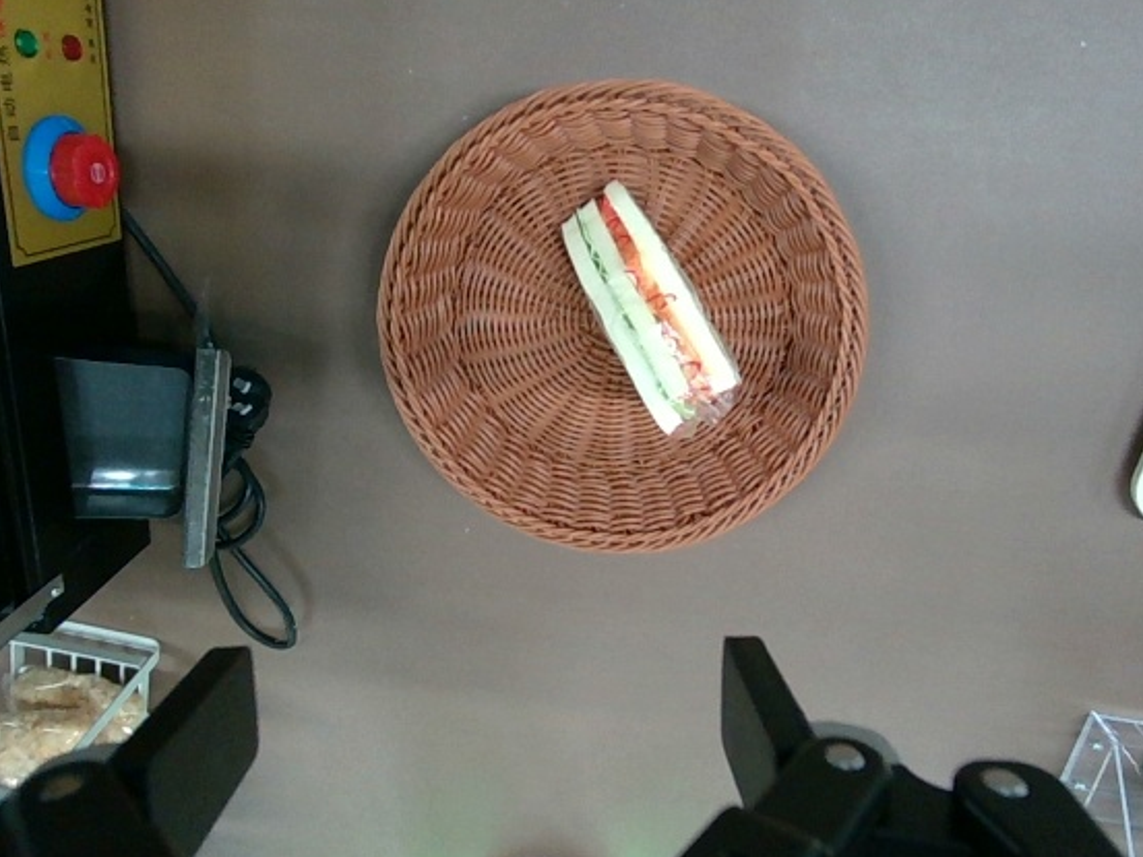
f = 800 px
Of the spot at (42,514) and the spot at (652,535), the spot at (42,514) is higher.
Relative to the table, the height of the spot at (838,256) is 6.1 centimetres.
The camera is 52.0 centimetres above the table.
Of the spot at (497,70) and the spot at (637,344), the spot at (497,70) is lower.
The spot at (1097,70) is 0.0 centimetres above the table.
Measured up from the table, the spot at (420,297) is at 3.8 centimetres.
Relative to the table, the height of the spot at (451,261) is 1.8 centimetres.
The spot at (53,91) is 6.2 centimetres above the table.
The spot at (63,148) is 6.9 centimetres above the table.
